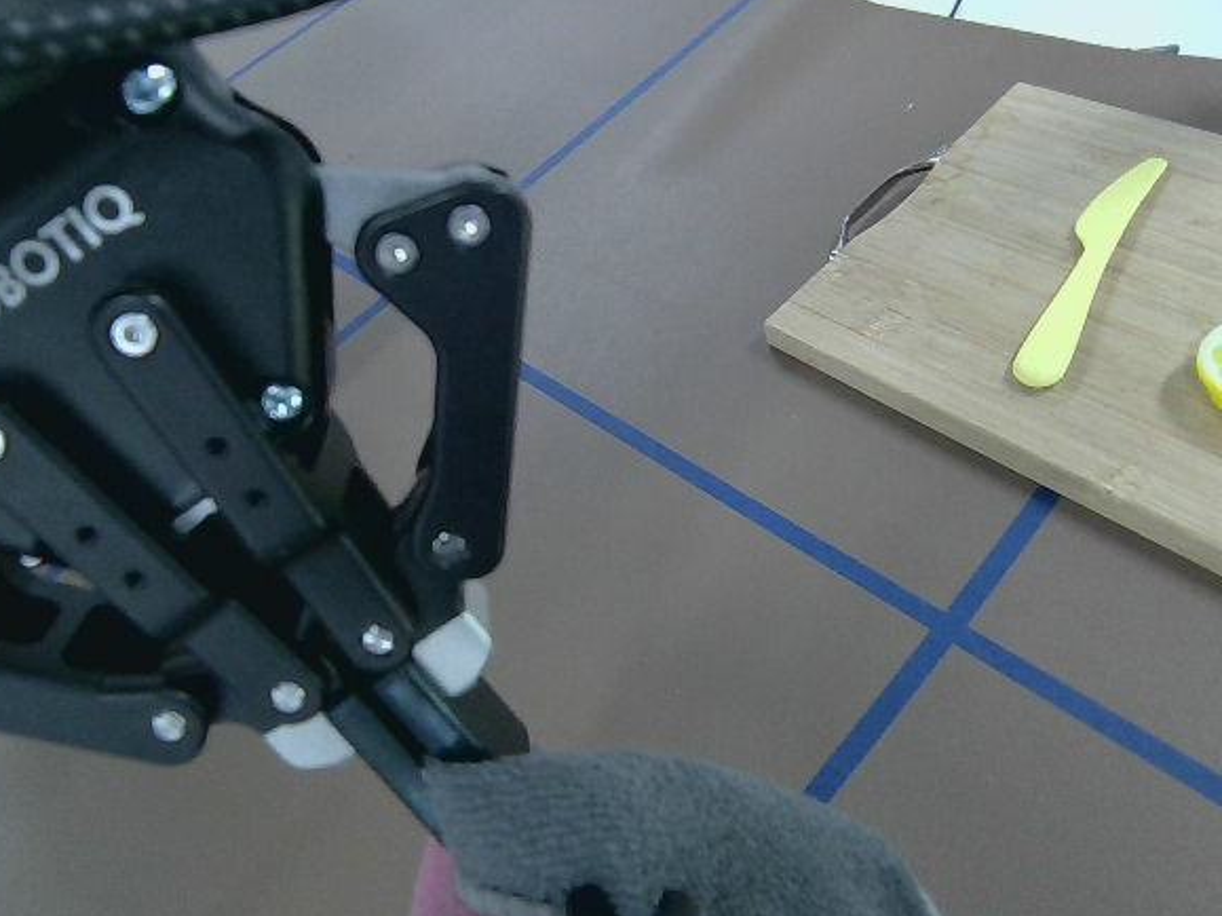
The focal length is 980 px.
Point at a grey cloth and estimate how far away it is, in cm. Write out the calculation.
Position in the image: (543, 824)
Opposite edges: (444, 837), (876, 837)
Apparent span = 876 − 444 = 432 px
Actual span ≈ 7.9 cm
Depth = focal length × actual span ÷ apparent span = 980 × 7.9 ÷ 432 = 17.9 cm
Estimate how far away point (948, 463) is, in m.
0.453
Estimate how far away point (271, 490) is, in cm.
15.6
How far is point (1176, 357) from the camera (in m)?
0.436
